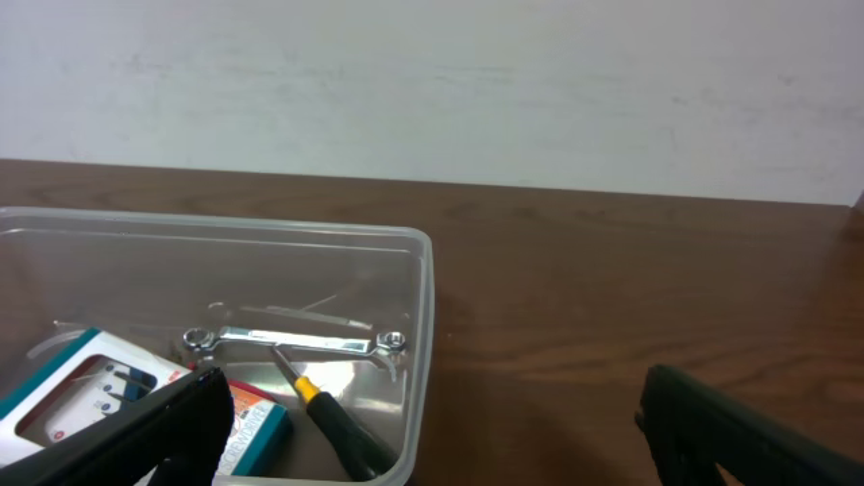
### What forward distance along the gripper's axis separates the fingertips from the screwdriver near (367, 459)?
The screwdriver near (367, 459): 4 in.

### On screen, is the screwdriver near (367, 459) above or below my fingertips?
In the picture, the screwdriver near (367, 459) is below the fingertips.

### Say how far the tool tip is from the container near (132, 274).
The container near (132, 274) is 12 in away.

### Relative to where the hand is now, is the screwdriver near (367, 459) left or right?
Going by the photo, left.

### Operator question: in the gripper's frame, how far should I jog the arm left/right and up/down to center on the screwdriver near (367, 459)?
Move the gripper 1 in to the left and 5 in down.

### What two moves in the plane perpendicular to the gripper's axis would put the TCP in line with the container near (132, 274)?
Aligning the claw with the container near (132, 274) in the gripper frame takes 9 in to the left and 3 in down.

